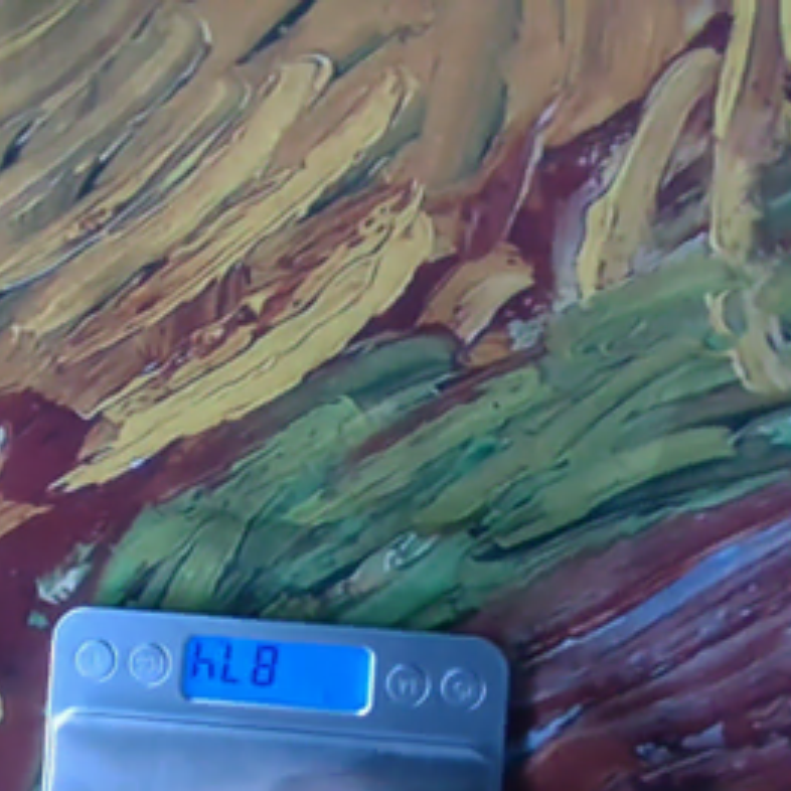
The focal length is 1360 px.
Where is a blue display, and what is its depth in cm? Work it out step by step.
Location: (264, 674)
Edges: (186, 666), (369, 681)
Span in the image = sqrt((369 - 186)^2 + (681 - 666)^2) = 184 px
Real span ≈ 4.1 cm
Distance = focal length * real span / span in the image = 1360 * 4.1 / 184 = 30.3 cm
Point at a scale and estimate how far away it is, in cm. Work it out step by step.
Location: (227, 723)
Edges: (47, 748), (499, 774)
Span in the image = sqrt((499 - 47)^2 + (774 - 748)^2) = 453 px
Real span ≈ 9.9 cm
Distance = focal length * real span / span in the image = 1360 * 9.9 / 453 = 29.7 cm
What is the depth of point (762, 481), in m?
0.303
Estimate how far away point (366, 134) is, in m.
0.308
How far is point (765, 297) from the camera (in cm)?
30.1
